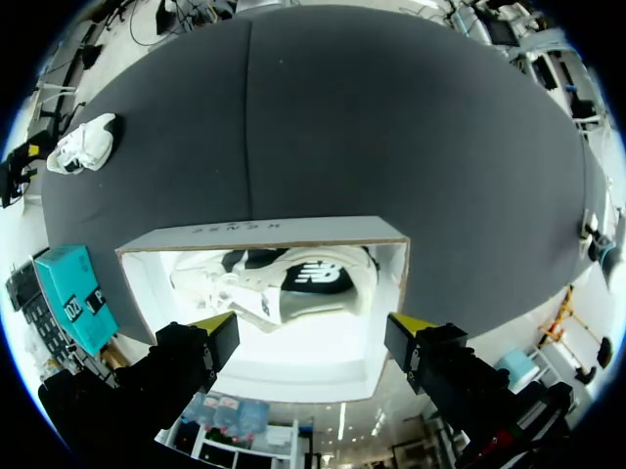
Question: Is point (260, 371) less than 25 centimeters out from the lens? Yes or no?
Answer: no

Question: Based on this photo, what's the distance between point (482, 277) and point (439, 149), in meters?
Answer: approximately 0.266 meters

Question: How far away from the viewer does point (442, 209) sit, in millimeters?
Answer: approximately 269 millimeters

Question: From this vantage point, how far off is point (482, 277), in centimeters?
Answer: approximately 30.5 centimeters

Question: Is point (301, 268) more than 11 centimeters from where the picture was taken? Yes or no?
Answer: yes

